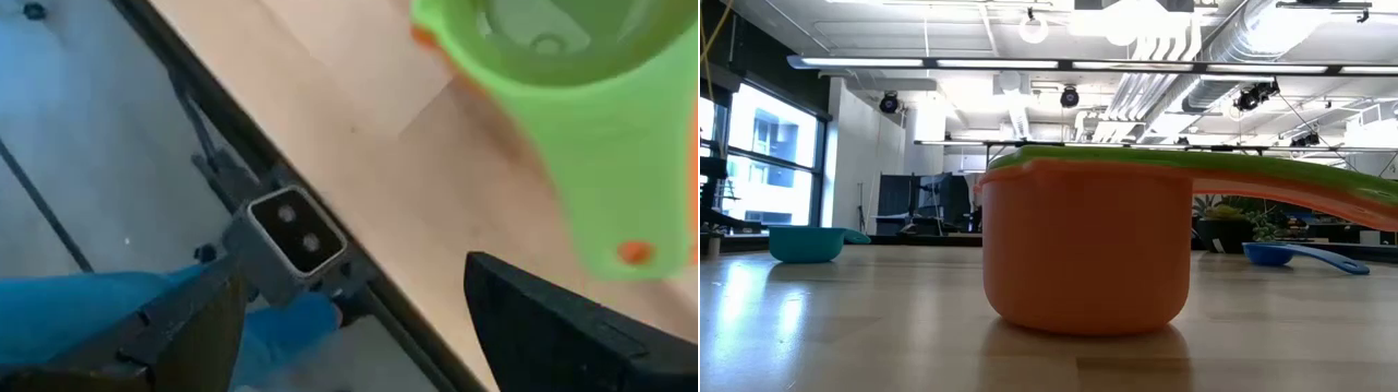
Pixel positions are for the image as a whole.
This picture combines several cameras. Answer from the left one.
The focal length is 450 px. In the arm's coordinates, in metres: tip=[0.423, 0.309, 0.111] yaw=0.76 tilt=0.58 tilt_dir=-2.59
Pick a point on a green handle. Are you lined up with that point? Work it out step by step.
Green handle: at (619, 180)
Where the gripper would land: (474, 186)
Offset right in the image ≈ 0.051 m
Offset up in the image ≈ 0.018 m
Image right, in the arm's axes = (cos(yaw), sin(yaw)) = (cos(0.76), sin(0.76)) = (0.725, 0.689)
Image up, in the arm's axes = (-sin(yaw), cos(yaw)) = (-0.689, 0.725)
Move = offset right * image right + offset up * image up = 0.051 * (0.725, 0.689) + 0.018 * (-0.689, 0.725) = (0.025, 0.048) m
Goal = tip + move = (0.423, 0.309) + (0.025, 0.048) = (0.448, 0.357) m
Length of the move = sqrt(0.025^2 + 0.048^2) = 0.054 m
Lined up (within 0.02 m)? 0.054 >= 0.02, so no
